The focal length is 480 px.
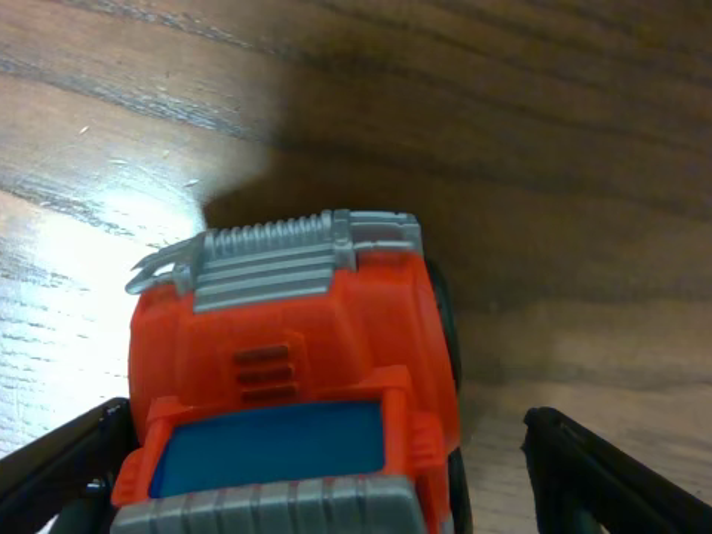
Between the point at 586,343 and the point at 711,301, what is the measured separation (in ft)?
0.107

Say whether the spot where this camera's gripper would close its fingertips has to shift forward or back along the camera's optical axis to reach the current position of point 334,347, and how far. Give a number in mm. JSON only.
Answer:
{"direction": "back", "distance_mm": 19}

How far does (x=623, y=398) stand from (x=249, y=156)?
120mm

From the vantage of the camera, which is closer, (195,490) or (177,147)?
(195,490)

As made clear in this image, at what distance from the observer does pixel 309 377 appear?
0.076 meters

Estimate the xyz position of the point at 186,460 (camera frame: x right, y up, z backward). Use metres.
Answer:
(-0.025, -0.029, -0.069)

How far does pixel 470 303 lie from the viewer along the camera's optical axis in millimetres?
125

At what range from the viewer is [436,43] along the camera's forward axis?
103mm

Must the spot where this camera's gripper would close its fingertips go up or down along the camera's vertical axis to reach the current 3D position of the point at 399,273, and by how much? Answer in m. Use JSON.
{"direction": "up", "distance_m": 0.033}

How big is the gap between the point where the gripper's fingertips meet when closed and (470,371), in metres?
0.053

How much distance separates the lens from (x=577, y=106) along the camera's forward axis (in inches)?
4.30

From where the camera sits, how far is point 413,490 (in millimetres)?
62

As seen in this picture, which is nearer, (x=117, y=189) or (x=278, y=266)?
(x=278, y=266)

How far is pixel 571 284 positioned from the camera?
0.408ft

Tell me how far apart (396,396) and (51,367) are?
10.3 cm

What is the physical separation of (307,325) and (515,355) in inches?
3.02

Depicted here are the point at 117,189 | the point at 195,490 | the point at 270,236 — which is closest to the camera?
the point at 195,490

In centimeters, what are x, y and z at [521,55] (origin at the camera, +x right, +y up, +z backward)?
(3.5, 4.5, -10.5)

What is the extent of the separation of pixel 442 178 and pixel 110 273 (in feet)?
0.279

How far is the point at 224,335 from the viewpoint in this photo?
0.245 ft

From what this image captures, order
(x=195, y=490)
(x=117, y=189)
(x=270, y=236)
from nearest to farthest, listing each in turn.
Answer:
1. (x=195, y=490)
2. (x=270, y=236)
3. (x=117, y=189)

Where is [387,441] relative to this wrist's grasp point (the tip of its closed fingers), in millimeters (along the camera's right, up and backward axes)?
(10, 10, 26)

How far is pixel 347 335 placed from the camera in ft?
0.249

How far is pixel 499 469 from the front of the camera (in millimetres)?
145

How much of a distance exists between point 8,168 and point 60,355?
0.050m

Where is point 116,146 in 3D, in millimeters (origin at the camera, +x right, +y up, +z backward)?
(-55, 28, -107)

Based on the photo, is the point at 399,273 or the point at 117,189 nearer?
the point at 399,273
